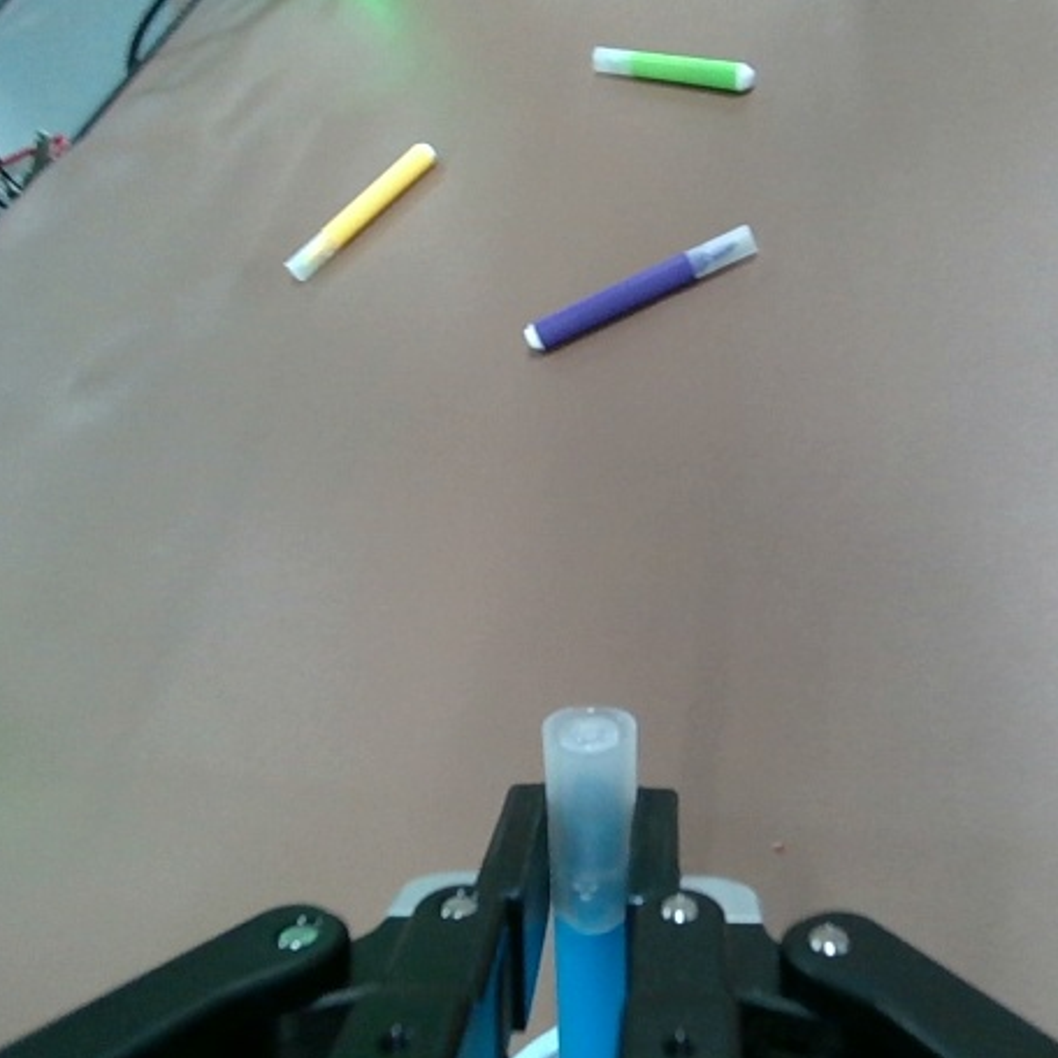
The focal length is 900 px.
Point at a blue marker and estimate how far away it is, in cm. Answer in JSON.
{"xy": [727, 249], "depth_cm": 47.9}
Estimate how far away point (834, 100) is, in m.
0.528
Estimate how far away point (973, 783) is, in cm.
30.7
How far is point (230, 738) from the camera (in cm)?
42.4
